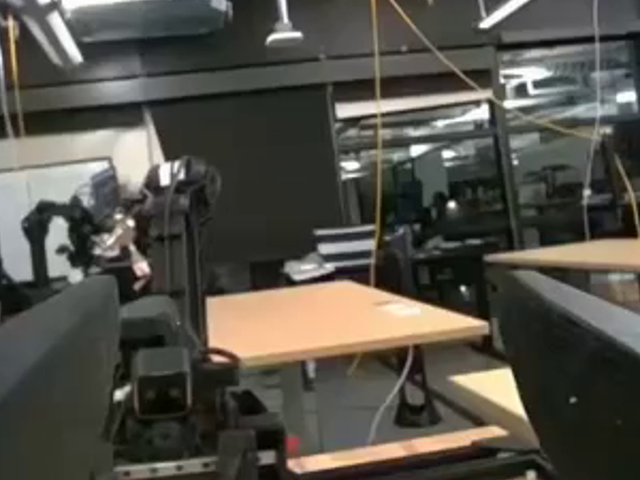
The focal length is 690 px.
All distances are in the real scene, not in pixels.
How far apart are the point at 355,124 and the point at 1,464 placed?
16.545 ft

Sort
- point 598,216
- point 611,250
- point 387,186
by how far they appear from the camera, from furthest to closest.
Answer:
point 387,186, point 598,216, point 611,250

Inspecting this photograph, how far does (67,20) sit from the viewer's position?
4.40 meters

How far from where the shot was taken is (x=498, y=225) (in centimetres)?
504.5

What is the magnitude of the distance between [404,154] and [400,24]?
3.238 ft

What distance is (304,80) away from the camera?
500.9 cm

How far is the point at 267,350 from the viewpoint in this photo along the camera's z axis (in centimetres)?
176.0

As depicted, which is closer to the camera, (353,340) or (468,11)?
(353,340)

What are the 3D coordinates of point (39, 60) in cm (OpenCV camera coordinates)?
(-197.3, -125.7, 465.6)

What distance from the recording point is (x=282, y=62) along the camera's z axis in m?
4.98

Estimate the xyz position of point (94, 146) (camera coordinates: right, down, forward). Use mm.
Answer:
(-1581, -658, 4730)

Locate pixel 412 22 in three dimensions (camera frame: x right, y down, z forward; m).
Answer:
(0.683, -1.625, 5.141)

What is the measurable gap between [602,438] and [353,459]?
833 mm

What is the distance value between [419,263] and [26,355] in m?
4.51

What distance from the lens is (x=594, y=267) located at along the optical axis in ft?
9.93

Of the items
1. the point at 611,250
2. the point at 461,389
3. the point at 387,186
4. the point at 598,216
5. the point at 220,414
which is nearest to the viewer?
the point at 220,414

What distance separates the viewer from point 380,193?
499.2cm

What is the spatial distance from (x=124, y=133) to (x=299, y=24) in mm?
1498

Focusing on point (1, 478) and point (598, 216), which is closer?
point (1, 478)

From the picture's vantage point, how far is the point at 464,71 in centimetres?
517.5

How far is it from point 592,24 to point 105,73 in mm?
3606

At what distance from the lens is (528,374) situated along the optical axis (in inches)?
4.00
